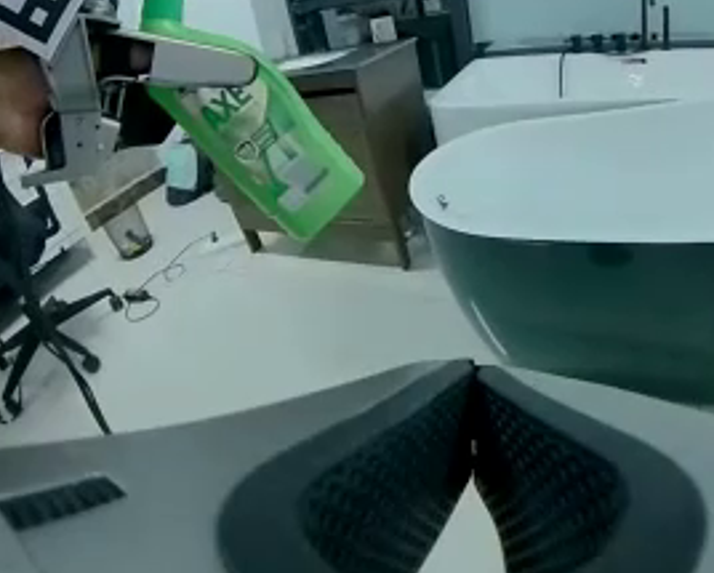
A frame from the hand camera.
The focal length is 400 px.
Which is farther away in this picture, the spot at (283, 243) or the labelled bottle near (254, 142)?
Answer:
The spot at (283, 243).
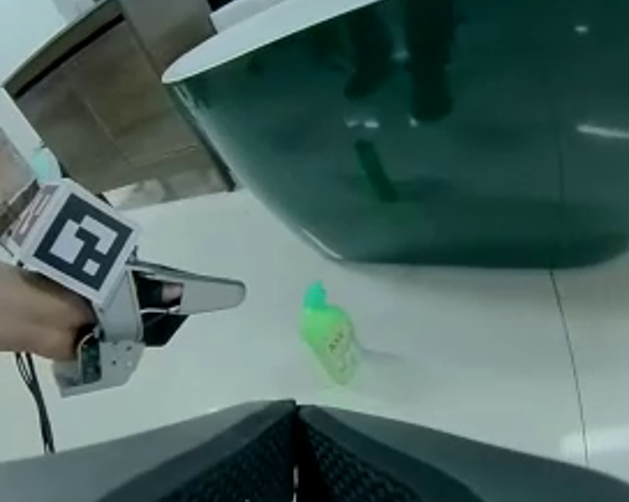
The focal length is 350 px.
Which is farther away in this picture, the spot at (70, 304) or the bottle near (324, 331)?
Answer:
The bottle near (324, 331).
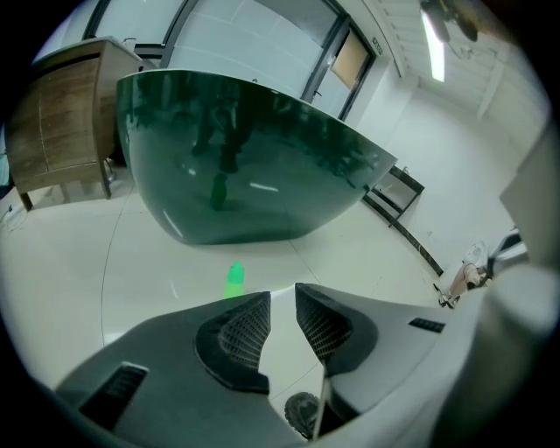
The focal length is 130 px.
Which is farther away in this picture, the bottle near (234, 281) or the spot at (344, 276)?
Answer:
The spot at (344, 276).
